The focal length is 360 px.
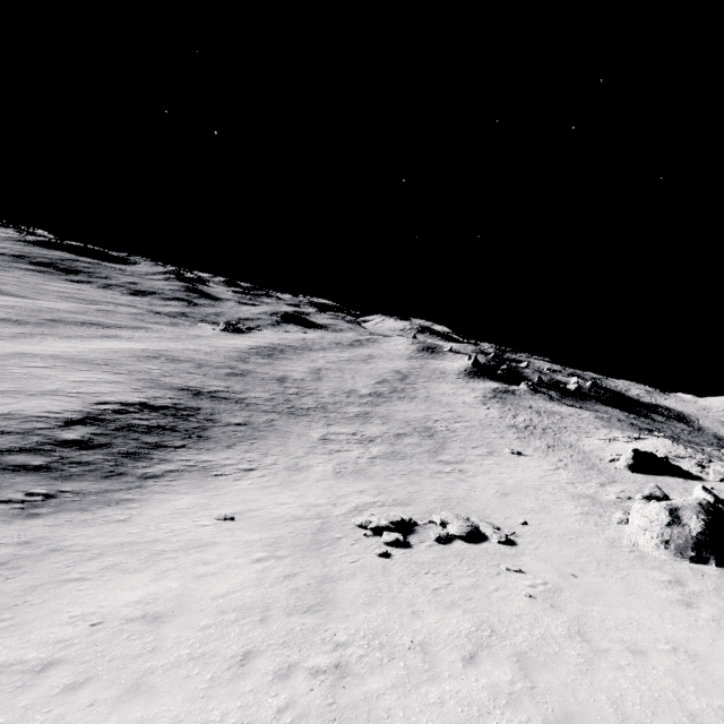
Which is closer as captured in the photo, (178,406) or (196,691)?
(196,691)

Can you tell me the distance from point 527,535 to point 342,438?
22708 millimetres

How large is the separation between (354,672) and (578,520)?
16.0 metres

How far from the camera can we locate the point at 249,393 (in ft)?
153

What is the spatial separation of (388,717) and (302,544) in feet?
27.5

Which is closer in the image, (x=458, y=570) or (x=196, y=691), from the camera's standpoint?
(x=196, y=691)

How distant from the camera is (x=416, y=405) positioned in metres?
56.9

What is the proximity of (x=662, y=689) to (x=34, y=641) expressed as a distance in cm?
1410

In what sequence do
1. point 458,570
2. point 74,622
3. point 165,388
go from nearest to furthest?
point 74,622 < point 458,570 < point 165,388

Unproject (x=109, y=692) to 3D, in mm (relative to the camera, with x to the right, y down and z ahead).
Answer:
(-5077, 6645, 7270)

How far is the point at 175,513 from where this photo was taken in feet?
56.0

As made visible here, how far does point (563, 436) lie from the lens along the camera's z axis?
4669cm

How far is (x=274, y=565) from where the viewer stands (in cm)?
1284

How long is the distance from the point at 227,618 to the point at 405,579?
5625 mm

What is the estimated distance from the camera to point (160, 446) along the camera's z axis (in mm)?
25281

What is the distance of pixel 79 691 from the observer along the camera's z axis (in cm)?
728

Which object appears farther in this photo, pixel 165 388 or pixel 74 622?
pixel 165 388

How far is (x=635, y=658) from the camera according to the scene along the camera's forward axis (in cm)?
851

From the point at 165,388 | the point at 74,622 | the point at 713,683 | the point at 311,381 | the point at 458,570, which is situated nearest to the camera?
the point at 713,683

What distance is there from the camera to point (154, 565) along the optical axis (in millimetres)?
12445

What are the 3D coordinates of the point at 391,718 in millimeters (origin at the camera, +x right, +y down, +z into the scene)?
(561, 6674, 6770)

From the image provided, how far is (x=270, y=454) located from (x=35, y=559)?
17.3m

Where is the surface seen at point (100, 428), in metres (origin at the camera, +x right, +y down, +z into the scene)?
(-17.89, 4.52, 24.73)
